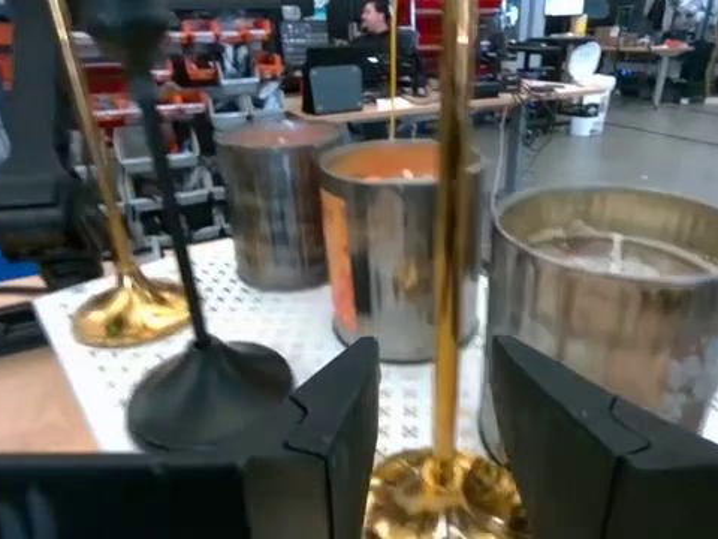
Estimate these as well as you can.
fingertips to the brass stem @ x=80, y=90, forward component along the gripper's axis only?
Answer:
5.4 in
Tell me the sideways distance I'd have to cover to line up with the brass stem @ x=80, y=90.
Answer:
5.9 in left
